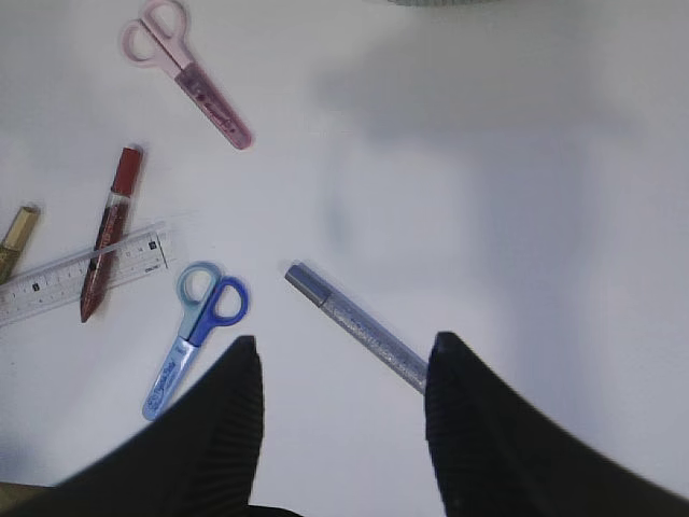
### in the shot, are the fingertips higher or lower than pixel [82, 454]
Higher

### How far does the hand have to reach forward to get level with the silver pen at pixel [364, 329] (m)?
0.193 meters

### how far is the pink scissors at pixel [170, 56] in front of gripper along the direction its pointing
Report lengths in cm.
29.7 centimeters

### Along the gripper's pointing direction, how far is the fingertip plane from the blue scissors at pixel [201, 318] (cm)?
22.2 centimeters

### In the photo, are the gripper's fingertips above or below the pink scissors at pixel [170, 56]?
Below

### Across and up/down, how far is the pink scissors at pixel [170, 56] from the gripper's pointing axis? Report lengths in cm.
Left 11.4 centimeters, up 3.5 centimeters

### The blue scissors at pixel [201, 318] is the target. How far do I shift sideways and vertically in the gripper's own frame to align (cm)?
Left 9.5 centimeters, down 13.4 centimeters

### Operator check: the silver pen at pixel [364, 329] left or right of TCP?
Right

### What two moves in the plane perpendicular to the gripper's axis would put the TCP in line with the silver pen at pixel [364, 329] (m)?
Right 0.019 meters, down 0.125 meters

